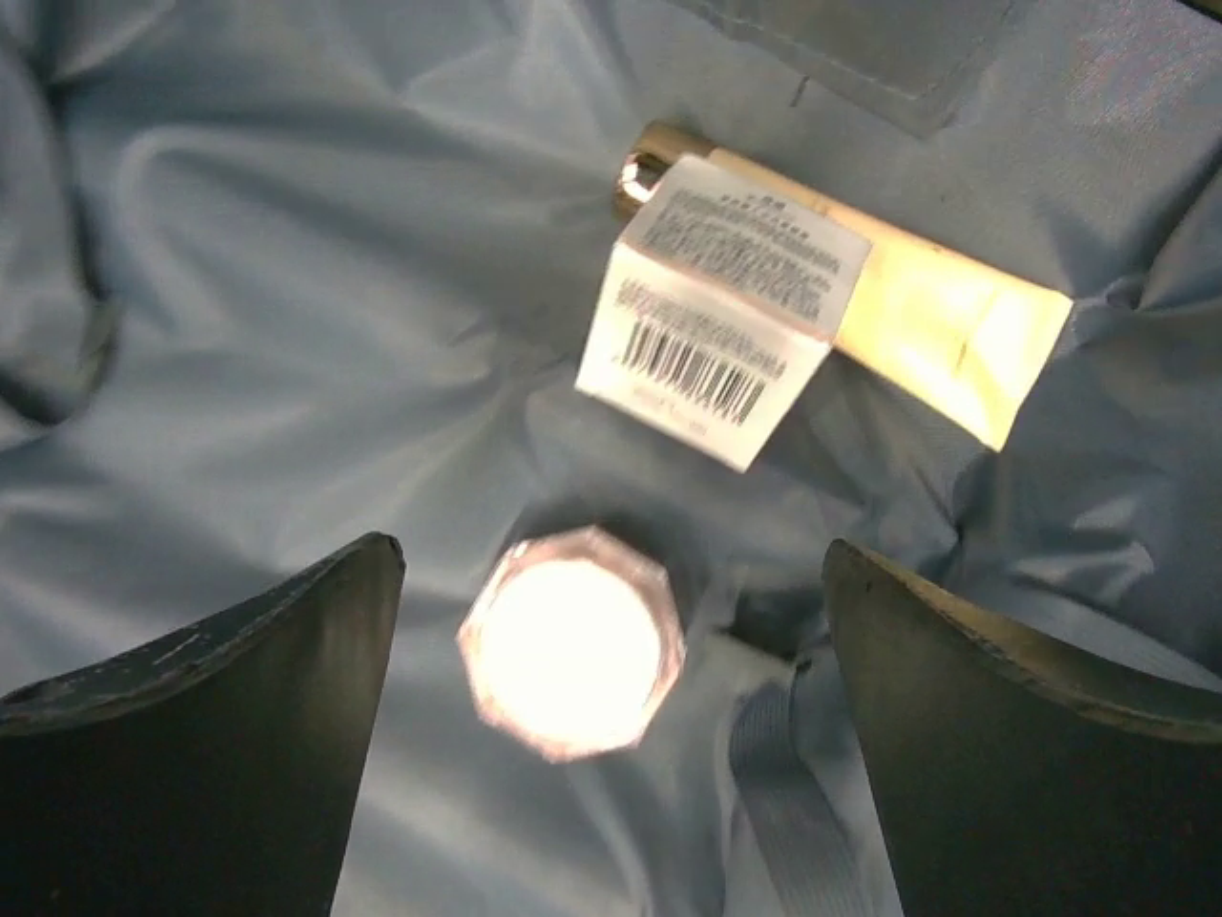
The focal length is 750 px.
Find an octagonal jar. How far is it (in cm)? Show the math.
Position in the image: (573, 646)
Edges: (516, 738), (631, 547)
Size in pixels = √((631 − 516)² + (738 − 547)²) = 223 px
Real size ≈ 6.8 cm
Depth = focal length × real size ÷ size in pixels = 750 × 6.8 ÷ 223 = 22.9 cm
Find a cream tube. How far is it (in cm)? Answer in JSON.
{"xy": [938, 327], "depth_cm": 22.5}
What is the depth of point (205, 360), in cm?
25.3
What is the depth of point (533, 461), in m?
0.236
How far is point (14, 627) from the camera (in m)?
0.254
